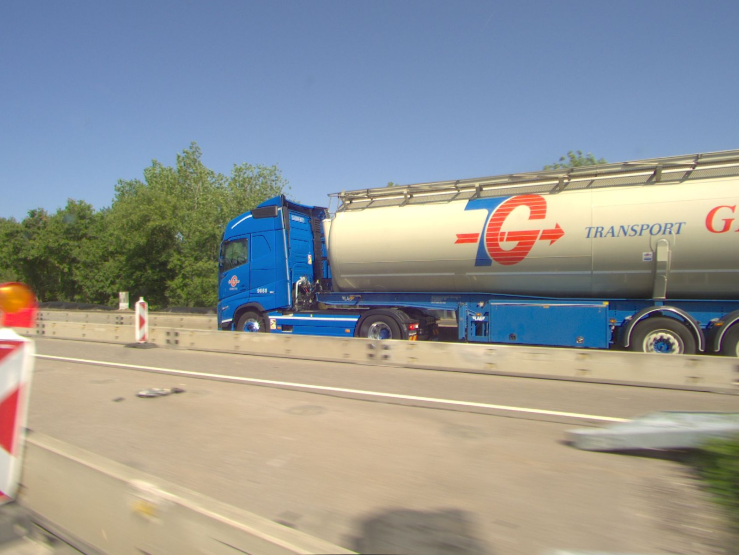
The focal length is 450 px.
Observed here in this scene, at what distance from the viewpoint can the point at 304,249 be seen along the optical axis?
11423mm

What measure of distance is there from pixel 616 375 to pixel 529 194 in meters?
3.85

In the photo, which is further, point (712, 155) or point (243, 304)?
point (243, 304)

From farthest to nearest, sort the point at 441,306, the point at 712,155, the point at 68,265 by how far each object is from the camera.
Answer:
the point at 68,265
the point at 441,306
the point at 712,155

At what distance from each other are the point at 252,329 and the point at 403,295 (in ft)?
15.1

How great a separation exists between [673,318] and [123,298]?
110ft

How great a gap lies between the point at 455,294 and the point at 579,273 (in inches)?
99.2

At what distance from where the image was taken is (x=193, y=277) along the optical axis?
109ft

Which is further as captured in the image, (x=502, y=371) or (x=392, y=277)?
(x=392, y=277)

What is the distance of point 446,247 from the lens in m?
9.84

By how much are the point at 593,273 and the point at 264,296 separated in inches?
303

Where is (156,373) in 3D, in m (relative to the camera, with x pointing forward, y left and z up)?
(8.04, 3.87, -1.68)

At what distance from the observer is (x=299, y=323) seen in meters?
11.4

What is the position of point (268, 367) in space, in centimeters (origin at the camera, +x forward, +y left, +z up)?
(894, 202, -173)

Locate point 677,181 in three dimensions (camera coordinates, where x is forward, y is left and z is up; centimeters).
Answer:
(841, -552, 164)

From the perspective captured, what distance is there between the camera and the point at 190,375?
7938mm

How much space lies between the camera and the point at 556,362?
25.6 ft

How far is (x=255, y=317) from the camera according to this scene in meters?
12.4

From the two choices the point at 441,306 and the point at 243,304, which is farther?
the point at 243,304

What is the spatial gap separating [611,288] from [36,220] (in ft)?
149

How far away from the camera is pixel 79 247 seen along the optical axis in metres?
37.4

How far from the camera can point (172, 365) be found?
29.4 ft

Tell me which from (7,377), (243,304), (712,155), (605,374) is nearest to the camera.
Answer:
(7,377)
